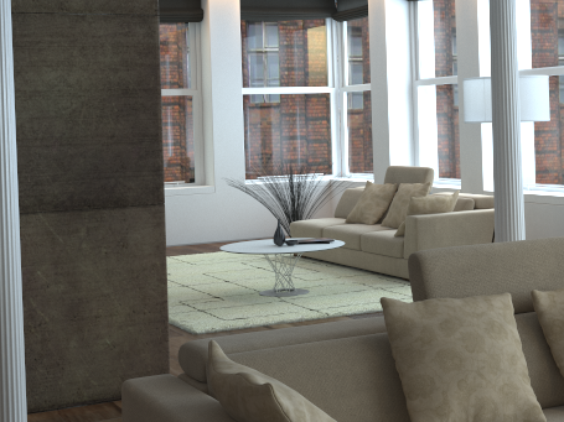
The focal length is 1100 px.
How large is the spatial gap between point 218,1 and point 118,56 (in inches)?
298

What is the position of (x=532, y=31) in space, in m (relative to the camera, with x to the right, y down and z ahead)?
(2.44, -1.74, 10.48)

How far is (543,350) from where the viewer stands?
12.8 ft

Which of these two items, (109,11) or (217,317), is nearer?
(109,11)

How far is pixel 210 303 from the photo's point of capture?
8680mm

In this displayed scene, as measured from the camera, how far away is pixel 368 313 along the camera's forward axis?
807cm

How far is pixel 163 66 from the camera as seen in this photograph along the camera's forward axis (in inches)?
523

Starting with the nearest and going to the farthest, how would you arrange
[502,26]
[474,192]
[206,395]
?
[206,395], [502,26], [474,192]

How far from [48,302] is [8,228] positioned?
1.88 ft

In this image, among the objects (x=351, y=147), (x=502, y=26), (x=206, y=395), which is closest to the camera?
(x=206, y=395)

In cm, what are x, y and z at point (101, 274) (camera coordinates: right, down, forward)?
(-93, 32, 578)

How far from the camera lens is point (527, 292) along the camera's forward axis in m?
4.00

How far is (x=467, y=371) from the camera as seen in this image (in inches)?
140

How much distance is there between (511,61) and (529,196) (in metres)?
3.90

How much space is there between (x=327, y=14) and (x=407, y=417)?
35.5 ft

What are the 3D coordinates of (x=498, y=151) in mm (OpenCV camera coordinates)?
(1290, -351, 6465)

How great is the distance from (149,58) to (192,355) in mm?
2553

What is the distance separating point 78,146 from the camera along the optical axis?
224 inches

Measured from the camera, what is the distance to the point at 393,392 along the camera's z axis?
11.9 ft

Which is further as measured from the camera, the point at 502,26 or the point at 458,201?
the point at 458,201

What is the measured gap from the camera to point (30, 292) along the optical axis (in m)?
5.65

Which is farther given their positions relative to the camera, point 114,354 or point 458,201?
point 458,201

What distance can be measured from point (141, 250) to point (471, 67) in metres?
5.85
